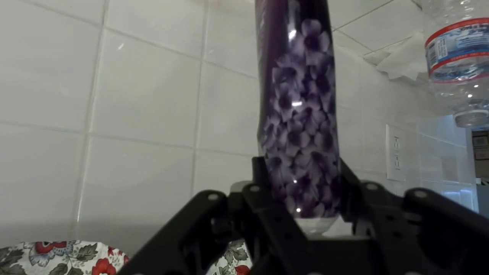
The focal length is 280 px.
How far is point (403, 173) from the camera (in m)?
0.592
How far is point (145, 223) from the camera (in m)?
0.284
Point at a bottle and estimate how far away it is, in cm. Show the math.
Location: (298, 138)
Edge pixels: (260, 118), (335, 113)
Size in the image = sqrt((335 - 260)^2 + (118 - 113)^2) = 75 px
True size ≈ 3.9 cm
Distance from the camera = focal length * true size / size in the image = 280 * 3.9 / 75 = 14.6 cm
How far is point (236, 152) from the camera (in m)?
0.357
